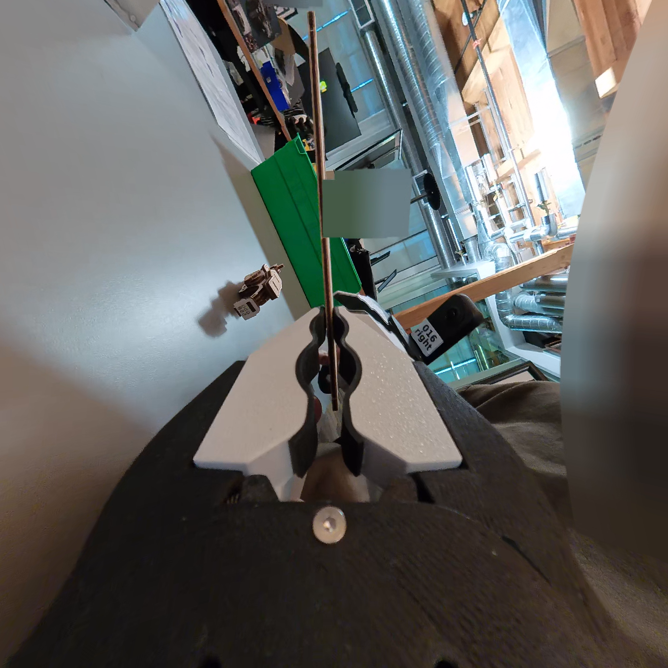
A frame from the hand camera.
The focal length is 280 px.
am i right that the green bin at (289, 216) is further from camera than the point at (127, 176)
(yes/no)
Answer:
Yes
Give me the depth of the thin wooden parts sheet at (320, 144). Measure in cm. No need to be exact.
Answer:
12
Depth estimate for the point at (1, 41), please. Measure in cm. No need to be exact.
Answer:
13
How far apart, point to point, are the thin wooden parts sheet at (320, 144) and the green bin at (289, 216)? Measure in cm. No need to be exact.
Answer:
41
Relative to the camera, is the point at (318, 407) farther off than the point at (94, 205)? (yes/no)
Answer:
Yes
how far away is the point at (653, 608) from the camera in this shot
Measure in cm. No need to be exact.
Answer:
16
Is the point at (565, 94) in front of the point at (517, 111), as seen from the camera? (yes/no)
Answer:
Yes
